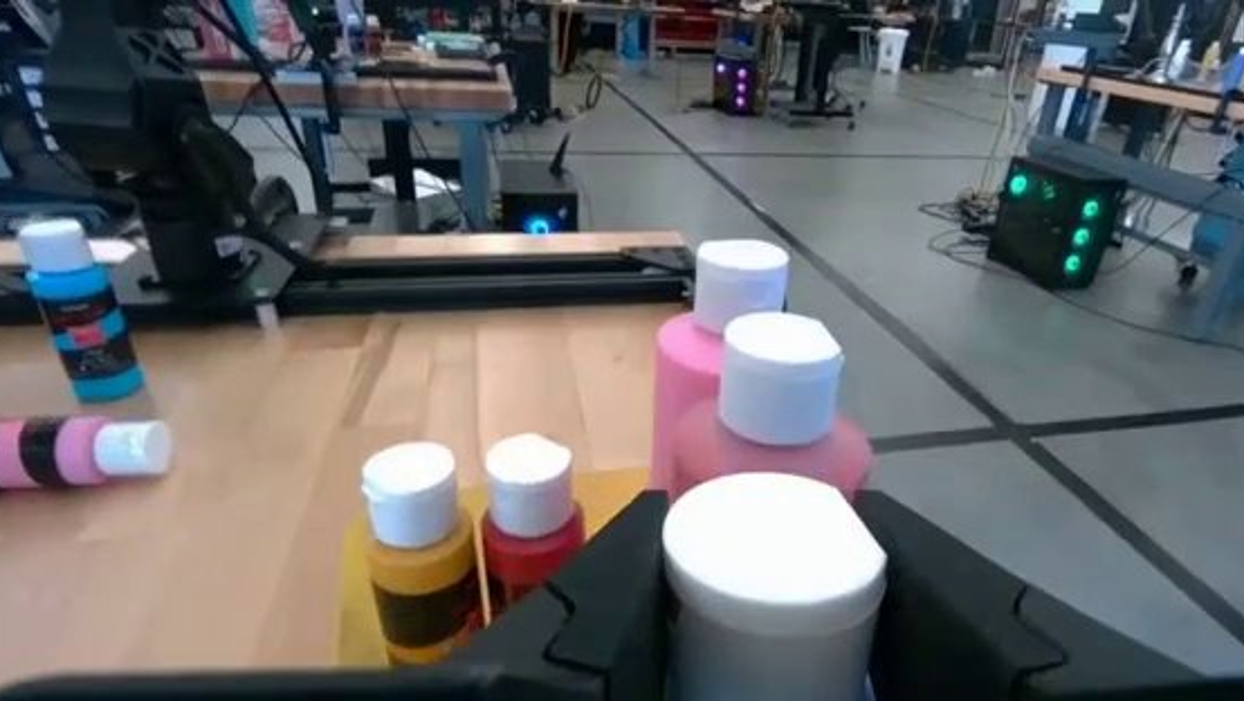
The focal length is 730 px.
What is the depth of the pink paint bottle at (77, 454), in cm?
34.9
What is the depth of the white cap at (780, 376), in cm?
17.1
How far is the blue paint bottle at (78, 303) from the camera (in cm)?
38.8
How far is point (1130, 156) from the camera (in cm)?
345.6
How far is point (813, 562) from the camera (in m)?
0.085
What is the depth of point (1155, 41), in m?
3.023
